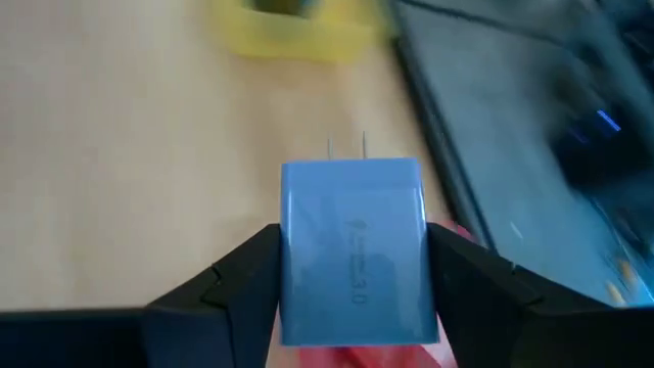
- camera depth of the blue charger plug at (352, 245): 0.10 metres
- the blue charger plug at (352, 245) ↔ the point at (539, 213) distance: 2.34 metres
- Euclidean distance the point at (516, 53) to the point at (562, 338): 3.17 metres
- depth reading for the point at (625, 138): 2.19 metres
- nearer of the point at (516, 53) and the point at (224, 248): the point at (224, 248)
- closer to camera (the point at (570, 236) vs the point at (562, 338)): the point at (562, 338)
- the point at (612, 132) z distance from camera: 2.21 metres
